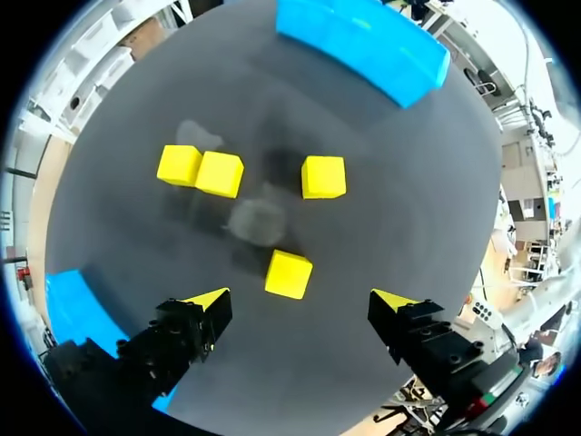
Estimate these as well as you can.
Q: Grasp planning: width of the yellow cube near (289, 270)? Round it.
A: About 3 cm.
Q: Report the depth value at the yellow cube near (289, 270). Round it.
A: I'd say 14 cm.
